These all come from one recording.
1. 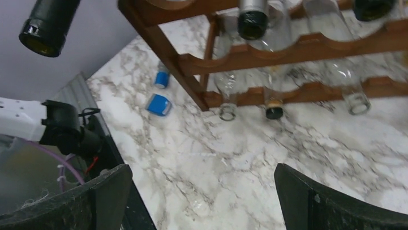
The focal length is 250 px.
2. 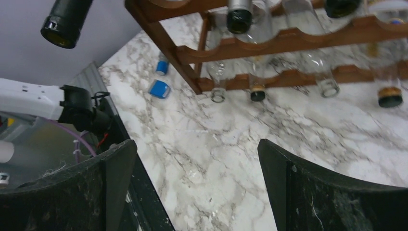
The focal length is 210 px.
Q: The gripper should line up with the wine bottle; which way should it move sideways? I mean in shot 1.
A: right
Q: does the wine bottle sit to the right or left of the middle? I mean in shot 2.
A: right
